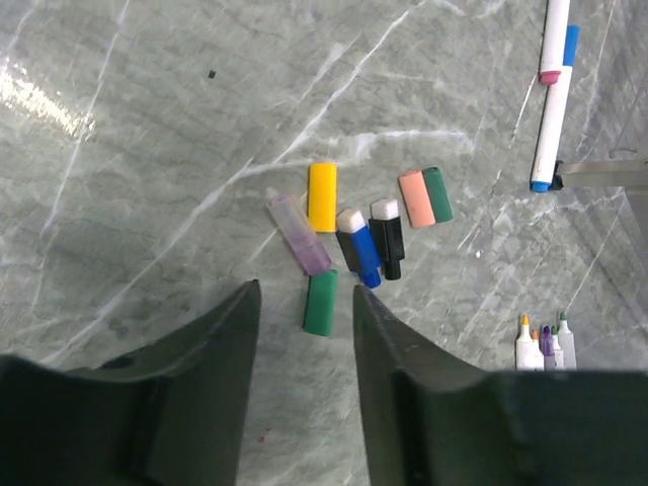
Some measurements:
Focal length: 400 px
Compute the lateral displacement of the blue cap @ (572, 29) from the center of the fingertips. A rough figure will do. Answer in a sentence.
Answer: Measured left/right from the fingertips, the blue cap @ (572, 29) sits 18 cm right.
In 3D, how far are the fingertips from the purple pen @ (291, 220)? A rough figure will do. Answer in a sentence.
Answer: From the end effector fingertips to the purple pen @ (291, 220) it is 4 cm.
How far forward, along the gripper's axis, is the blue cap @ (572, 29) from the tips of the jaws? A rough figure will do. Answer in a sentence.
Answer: The approach-axis offset between the TCP and the blue cap @ (572, 29) is 22 cm.
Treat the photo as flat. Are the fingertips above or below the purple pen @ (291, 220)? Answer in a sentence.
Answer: The fingertips appear below the purple pen @ (291, 220) in the photo.
